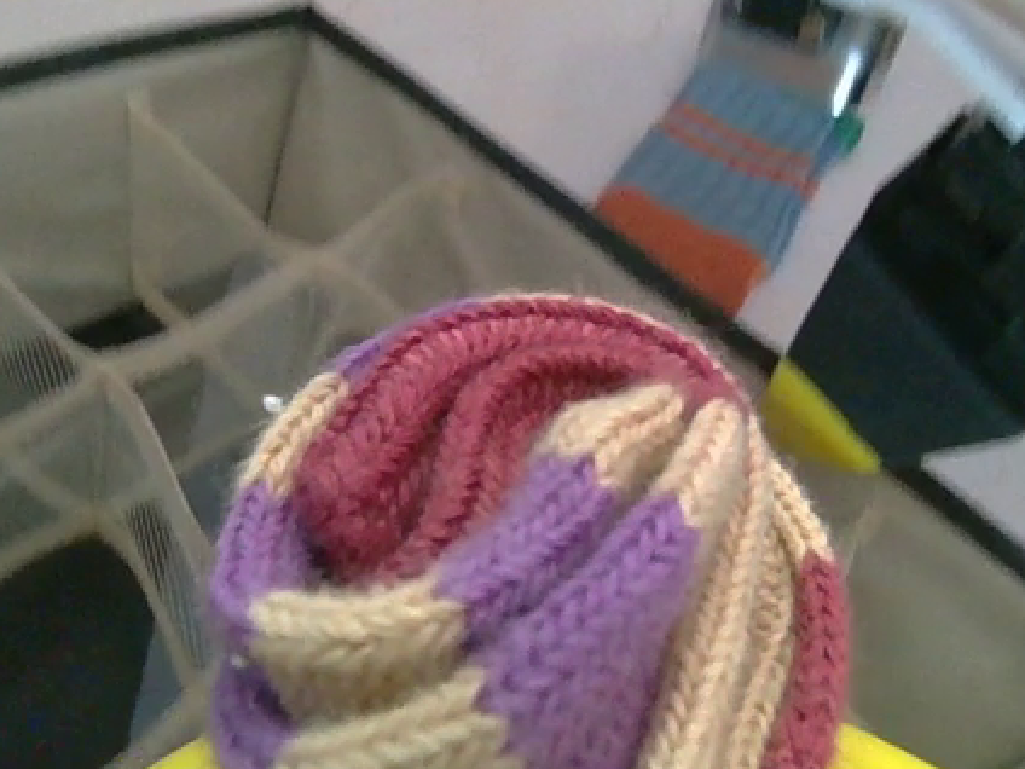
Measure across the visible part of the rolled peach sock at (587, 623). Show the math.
Physical size ≈ 4.0 cm
Edge pixels: (221, 623), (847, 623)
Apparent size = 847 − 221 = 626 px
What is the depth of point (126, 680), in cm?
25.6
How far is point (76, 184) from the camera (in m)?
0.270
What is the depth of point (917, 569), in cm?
24.9
